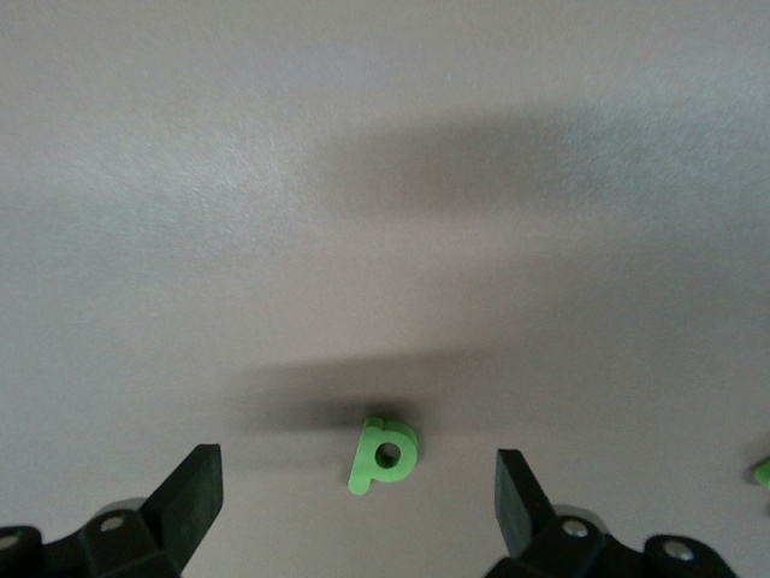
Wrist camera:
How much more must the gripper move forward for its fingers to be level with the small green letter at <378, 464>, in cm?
2.6
